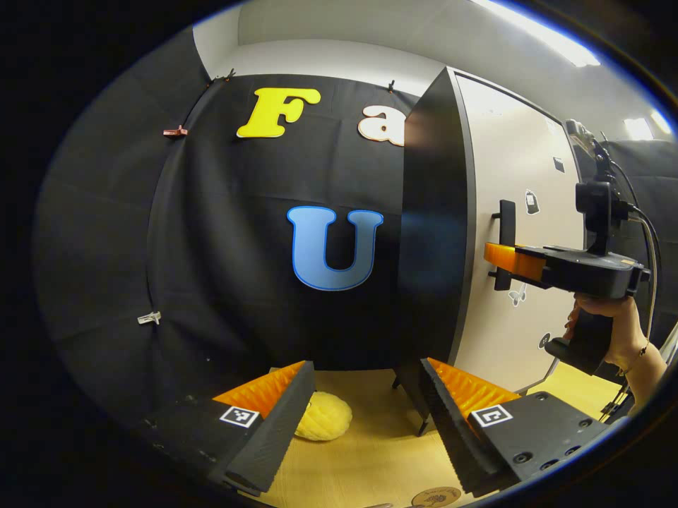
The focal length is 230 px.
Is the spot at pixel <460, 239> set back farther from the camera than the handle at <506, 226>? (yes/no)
yes

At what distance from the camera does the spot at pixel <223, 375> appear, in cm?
about 72.3 centimetres

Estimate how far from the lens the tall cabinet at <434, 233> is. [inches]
about 16.3 inches

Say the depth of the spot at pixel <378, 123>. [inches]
about 31.1 inches

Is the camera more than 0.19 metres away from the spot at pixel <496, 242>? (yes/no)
yes

